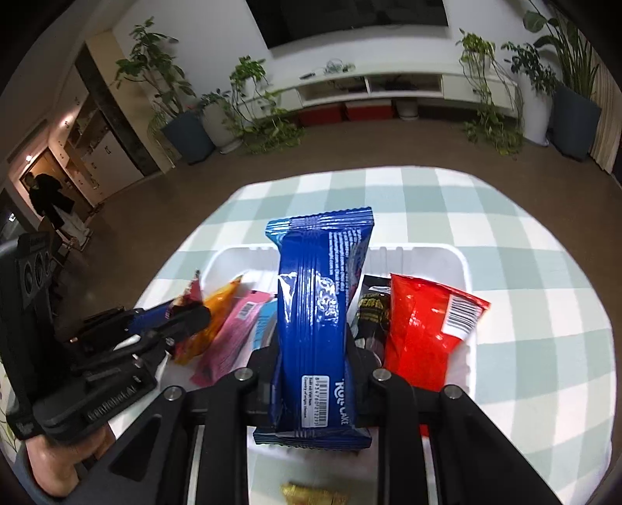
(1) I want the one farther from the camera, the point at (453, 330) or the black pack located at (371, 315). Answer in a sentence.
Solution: Of the two, the point at (453, 330) and the black pack located at (371, 315), the farther is the black pack located at (371, 315).
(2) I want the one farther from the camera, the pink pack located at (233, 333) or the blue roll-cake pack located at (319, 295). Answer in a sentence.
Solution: Of the two, the pink pack located at (233, 333) and the blue roll-cake pack located at (319, 295), the farther is the pink pack.
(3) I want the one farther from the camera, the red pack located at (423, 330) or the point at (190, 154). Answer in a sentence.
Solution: Of the two, the red pack located at (423, 330) and the point at (190, 154), the farther is the point at (190, 154).
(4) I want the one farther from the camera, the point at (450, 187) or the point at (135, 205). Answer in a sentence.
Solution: Of the two, the point at (450, 187) and the point at (135, 205), the farther is the point at (135, 205).
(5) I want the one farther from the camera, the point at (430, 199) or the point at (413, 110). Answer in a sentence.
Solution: Of the two, the point at (430, 199) and the point at (413, 110), the farther is the point at (413, 110).
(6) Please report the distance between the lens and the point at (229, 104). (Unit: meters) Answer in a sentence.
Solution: The camera is separated from the point at (229, 104) by 1.509 m.
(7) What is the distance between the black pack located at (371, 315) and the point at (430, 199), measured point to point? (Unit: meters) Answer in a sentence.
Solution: Taking depth into account, the black pack located at (371, 315) and the point at (430, 199) are 0.182 m apart.
